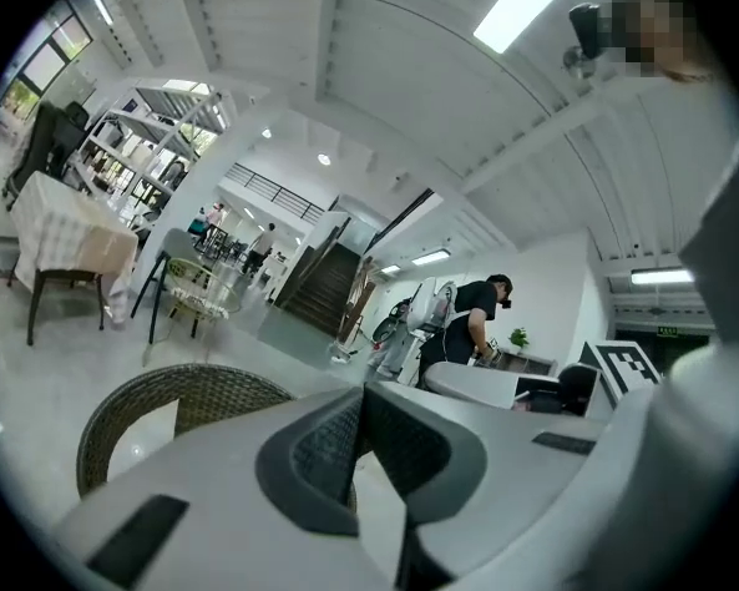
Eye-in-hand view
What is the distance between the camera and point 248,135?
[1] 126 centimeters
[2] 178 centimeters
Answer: [1]
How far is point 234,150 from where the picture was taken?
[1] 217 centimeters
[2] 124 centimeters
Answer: [2]
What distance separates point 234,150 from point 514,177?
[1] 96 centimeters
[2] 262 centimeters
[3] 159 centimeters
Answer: [2]
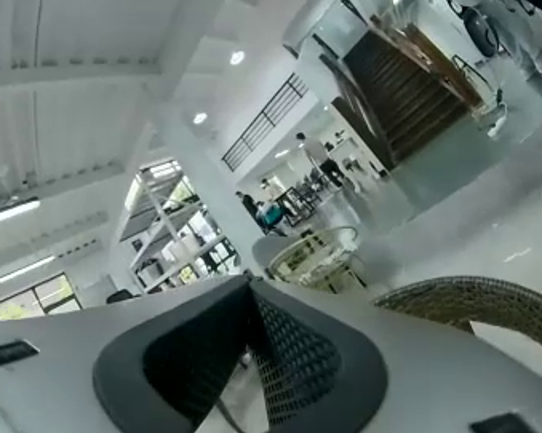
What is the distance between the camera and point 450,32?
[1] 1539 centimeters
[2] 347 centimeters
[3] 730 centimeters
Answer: [2]
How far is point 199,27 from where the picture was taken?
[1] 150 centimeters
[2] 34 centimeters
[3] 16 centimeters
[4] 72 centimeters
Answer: [1]
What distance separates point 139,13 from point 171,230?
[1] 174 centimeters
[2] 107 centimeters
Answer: [1]
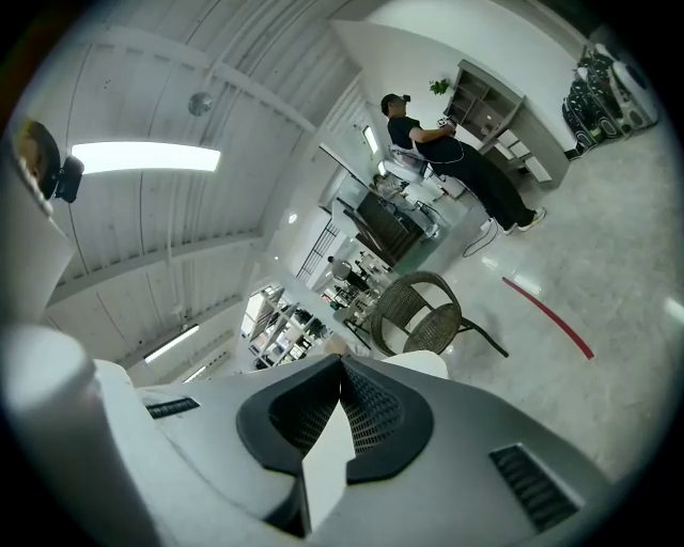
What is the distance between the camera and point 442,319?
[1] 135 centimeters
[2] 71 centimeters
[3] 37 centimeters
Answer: [2]
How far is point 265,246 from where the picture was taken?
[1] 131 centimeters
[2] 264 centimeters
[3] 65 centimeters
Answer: [2]
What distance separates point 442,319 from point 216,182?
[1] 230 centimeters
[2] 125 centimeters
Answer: [1]
